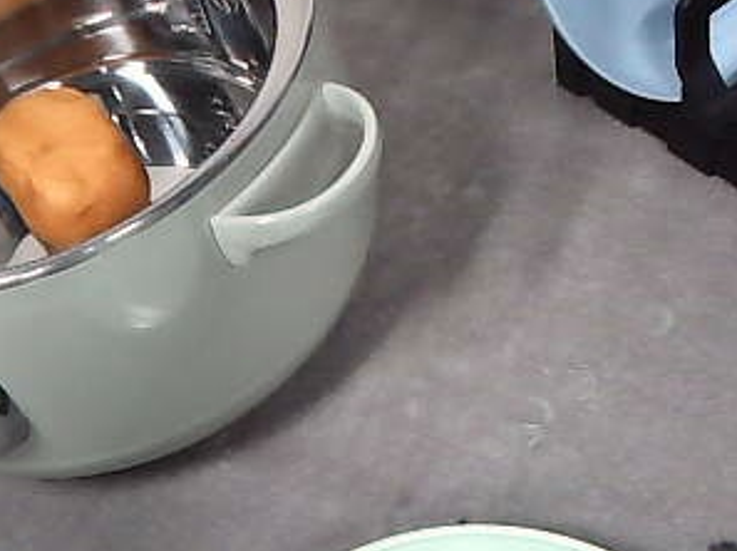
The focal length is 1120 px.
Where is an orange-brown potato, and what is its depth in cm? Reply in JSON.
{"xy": [75, 179], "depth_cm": 44.3}
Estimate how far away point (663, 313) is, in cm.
45.2
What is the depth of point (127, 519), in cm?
45.0
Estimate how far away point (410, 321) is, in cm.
47.8
